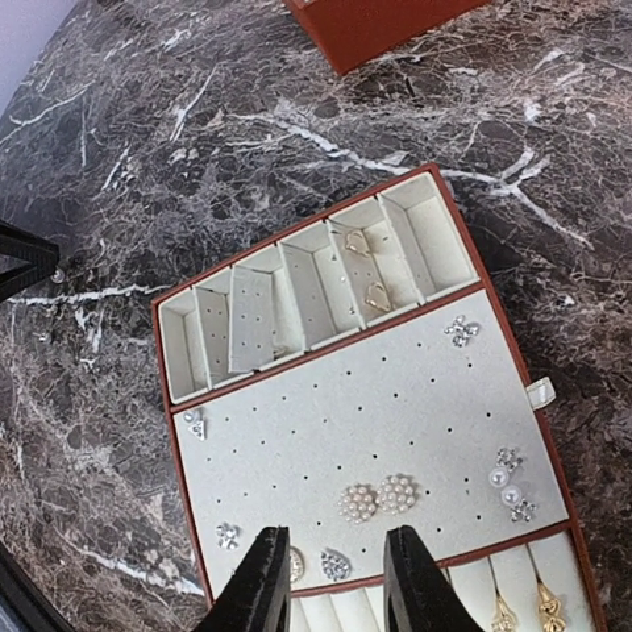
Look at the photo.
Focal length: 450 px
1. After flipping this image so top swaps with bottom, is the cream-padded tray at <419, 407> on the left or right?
right
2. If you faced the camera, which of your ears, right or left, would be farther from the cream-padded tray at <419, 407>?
right
